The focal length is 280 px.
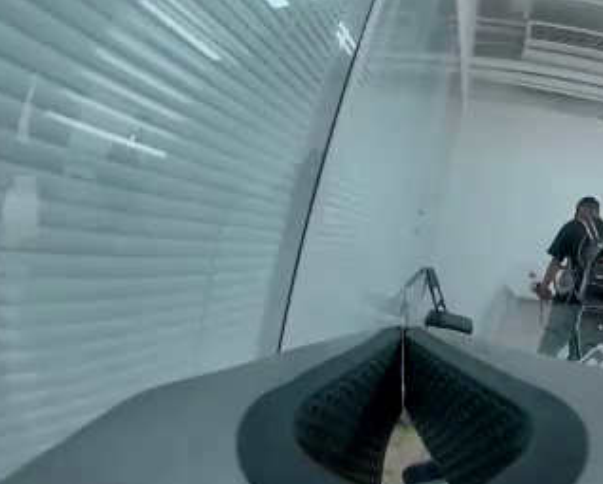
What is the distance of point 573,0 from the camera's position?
38.55 inches

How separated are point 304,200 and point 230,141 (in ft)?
0.633

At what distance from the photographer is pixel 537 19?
1425 millimetres

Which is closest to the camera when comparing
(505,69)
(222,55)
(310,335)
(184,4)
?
(184,4)

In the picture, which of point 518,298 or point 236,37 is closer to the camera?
point 236,37

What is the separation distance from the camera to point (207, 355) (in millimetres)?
415

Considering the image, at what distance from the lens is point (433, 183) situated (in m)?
1.519

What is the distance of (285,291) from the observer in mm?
538

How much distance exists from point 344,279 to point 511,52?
2679 millimetres

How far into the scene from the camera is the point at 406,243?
128.4 cm

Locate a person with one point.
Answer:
[567,242]

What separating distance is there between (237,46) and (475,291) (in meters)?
2.489

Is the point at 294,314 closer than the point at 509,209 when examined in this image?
Yes

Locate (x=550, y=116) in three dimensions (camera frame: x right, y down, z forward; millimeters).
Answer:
(2195, -1104, 1752)

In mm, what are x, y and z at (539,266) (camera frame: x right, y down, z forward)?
(1947, 291, 1871)

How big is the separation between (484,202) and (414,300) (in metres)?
1.060

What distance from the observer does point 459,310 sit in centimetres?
220.8

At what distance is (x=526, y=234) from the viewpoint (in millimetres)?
1918
